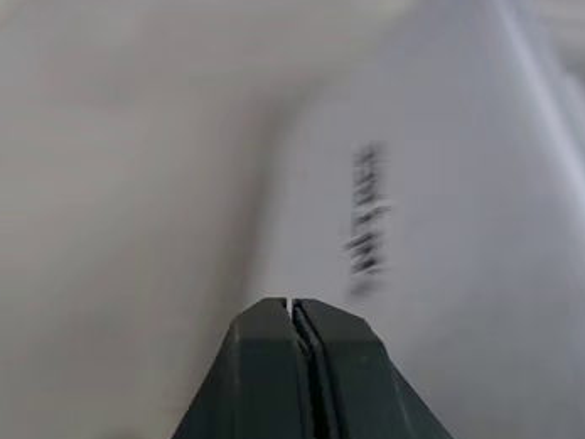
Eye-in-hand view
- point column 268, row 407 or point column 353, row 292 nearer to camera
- Point column 268, row 407, I think.
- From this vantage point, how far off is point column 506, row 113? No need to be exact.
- Looks like 14 cm.
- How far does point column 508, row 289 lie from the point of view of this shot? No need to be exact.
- Its depth is about 11 cm.
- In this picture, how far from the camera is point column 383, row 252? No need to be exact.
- Roughly 13 cm.
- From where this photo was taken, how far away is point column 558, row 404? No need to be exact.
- I'd estimate 9 cm.
